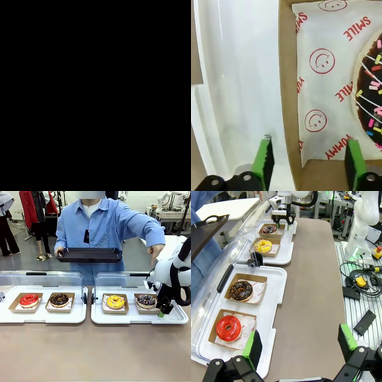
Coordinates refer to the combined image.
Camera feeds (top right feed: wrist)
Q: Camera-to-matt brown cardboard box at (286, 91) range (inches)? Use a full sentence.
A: The estimated depth of the matt brown cardboard box at (286, 91) from the camera is 5.3 inches.
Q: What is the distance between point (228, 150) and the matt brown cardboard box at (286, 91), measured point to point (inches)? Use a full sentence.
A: Taking depth into account, point (228, 150) and the matt brown cardboard box at (286, 91) are 2.7 inches apart.
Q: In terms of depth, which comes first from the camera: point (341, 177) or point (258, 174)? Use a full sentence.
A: Of point (341, 177) and point (258, 174), the lower depth value goes to point (258, 174).
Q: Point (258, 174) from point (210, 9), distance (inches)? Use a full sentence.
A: Going straight from point (258, 174) to point (210, 9) covers 4.4 inches.
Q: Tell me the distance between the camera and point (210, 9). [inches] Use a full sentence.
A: Measured from the camera, point (210, 9) is 5.4 inches away.
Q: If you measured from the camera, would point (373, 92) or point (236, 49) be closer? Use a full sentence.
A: In this photo, of point (373, 92) and point (236, 49), the one closer to the camera is point (373, 92).
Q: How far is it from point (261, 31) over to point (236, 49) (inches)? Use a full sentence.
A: From point (261, 31) to point (236, 49) it is 0.9 inches.
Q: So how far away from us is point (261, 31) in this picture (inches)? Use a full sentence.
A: From where the picture was taken, point (261, 31) is about 5.7 inches away.
